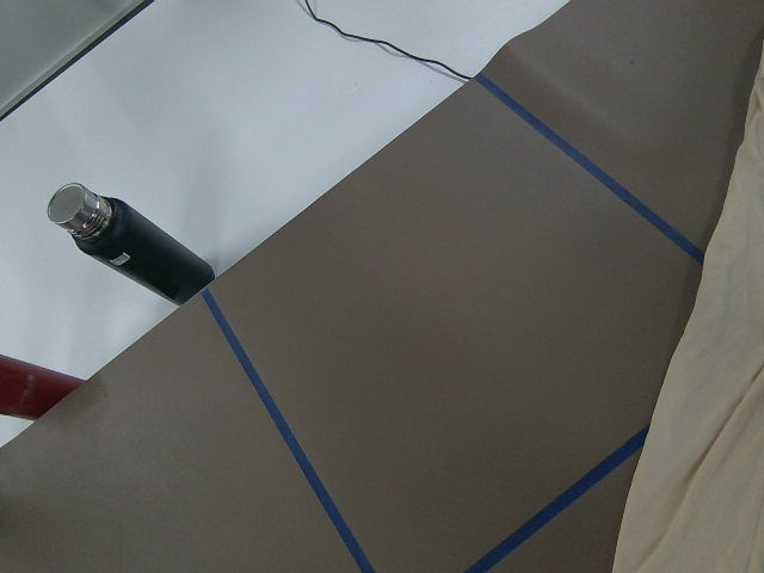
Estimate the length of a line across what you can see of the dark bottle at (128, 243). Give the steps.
Actual span ~ 6.7 cm
Opposite edges: (112, 268), (146, 218)
Apparent span = sqrt((146 - 112)**2 + (268 - 218)**2) = 60 px
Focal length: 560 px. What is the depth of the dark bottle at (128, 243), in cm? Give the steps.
Distance from the camera = focal length * actual span / apparent span = 560 * 6.7 / 60 = 62.5 cm
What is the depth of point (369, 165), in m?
0.638
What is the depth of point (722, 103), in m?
0.548
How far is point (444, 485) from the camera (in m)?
0.488
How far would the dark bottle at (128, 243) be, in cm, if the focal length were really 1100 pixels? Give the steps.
Distance from the camera = focal length * actual span / apparent span = 1100 * 6.7 / 60 = 122.8 cm
